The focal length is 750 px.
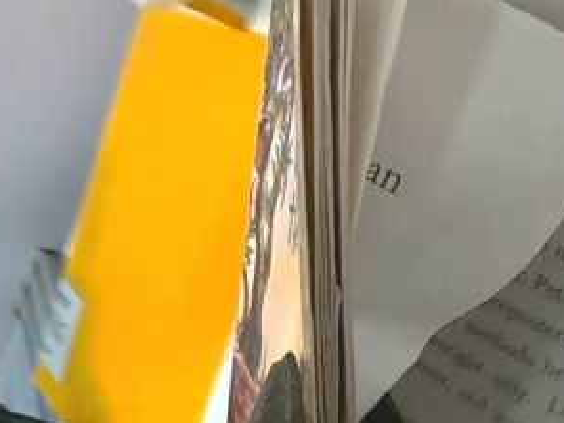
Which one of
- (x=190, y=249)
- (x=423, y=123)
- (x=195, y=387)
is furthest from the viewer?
(x=190, y=249)

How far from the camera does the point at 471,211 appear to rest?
11.2cm

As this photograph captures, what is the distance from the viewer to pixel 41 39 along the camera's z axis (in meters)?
0.63

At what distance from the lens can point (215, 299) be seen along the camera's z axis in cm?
43.6

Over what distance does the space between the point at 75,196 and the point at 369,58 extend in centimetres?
64.9

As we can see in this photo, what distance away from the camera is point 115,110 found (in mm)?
584

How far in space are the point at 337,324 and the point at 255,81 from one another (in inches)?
14.11

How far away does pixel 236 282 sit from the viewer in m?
0.42

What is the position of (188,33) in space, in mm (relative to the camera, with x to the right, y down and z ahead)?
(-62, -118, 519)

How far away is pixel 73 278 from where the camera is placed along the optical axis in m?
0.59

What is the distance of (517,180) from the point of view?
0.11m

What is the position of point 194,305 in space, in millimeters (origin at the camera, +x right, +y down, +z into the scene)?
(-52, 57, 451)

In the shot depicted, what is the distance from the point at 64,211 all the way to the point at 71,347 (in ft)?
0.61

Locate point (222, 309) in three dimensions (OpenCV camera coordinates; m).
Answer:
(-0.033, 0.056, 0.427)

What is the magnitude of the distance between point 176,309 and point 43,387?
206 mm

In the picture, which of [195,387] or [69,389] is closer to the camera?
[195,387]

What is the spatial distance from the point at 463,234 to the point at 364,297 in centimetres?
1.8

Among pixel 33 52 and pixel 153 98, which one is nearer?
pixel 153 98

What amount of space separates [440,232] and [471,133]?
15 mm

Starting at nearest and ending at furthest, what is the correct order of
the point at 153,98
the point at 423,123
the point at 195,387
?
the point at 423,123
the point at 195,387
the point at 153,98

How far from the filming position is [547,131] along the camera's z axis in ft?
0.36

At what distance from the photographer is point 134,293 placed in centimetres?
51.1

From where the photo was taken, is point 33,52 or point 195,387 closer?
point 195,387
